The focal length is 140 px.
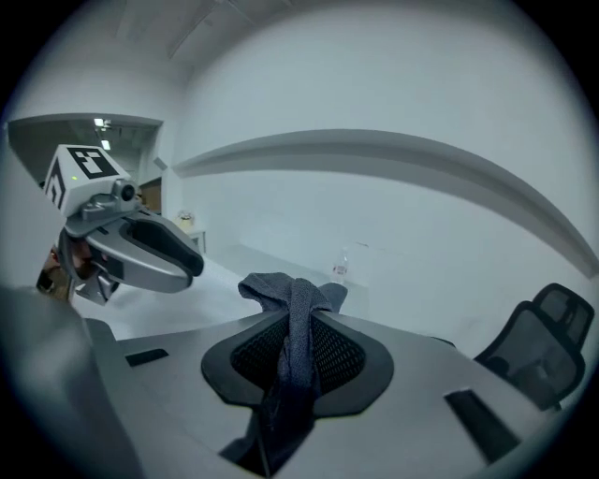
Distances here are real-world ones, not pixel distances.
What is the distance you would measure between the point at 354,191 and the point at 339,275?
0.419 meters

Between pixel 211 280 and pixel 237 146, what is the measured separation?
3.213 ft

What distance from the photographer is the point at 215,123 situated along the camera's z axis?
2.755 ft

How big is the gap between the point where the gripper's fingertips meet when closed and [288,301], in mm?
6

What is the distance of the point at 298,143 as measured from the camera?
0.719 metres

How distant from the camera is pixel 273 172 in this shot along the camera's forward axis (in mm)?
846

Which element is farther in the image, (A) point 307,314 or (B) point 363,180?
(B) point 363,180

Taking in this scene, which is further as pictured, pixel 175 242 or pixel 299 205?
pixel 299 205

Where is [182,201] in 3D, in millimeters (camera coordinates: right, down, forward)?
(-1628, -547, 1560)

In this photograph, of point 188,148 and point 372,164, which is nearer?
point 372,164

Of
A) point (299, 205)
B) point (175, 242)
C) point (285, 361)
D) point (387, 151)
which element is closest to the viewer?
point (285, 361)

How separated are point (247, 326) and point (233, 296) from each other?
143mm

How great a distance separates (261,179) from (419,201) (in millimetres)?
931

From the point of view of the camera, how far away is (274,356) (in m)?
0.081

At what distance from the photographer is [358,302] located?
0.596 metres

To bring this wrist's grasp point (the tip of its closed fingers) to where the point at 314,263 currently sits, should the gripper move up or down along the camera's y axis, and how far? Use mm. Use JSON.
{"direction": "down", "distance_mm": 77}

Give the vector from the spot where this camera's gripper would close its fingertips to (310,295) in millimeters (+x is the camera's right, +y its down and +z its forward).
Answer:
(15, -9, 4)

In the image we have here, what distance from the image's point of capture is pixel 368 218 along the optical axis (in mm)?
652

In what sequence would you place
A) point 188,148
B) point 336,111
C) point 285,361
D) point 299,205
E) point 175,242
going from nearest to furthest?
point 285,361
point 175,242
point 336,111
point 299,205
point 188,148

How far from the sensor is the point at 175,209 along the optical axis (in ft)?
5.071

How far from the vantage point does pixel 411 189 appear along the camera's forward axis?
0.537 metres

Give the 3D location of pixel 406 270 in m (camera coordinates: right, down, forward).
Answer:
(0.529, 0.147, 0.601)

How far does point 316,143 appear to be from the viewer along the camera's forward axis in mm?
682

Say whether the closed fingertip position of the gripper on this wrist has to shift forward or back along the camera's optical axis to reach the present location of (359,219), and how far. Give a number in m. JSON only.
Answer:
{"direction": "forward", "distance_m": 0.565}

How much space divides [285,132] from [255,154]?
0.393 meters

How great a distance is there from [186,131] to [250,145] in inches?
46.71

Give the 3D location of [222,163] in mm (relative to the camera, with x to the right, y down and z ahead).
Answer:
(-695, -694, 1061)
